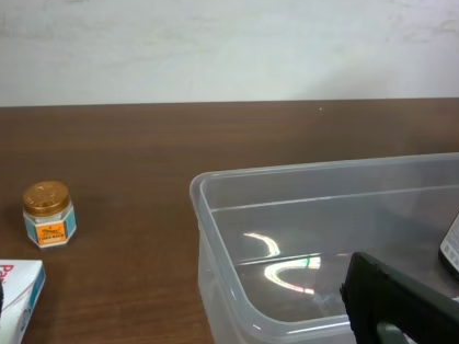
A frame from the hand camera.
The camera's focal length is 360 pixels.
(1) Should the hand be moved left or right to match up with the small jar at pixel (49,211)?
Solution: Left
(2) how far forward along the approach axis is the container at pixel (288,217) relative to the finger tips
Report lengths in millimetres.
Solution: 170 mm
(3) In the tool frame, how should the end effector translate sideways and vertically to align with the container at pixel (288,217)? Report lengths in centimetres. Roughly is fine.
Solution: 9 cm to the right, then 11 cm down
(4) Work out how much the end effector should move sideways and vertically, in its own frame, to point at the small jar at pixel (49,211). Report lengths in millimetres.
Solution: 109 mm to the left, then 112 mm down
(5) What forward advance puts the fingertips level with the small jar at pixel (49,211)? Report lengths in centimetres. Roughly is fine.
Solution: 18 cm
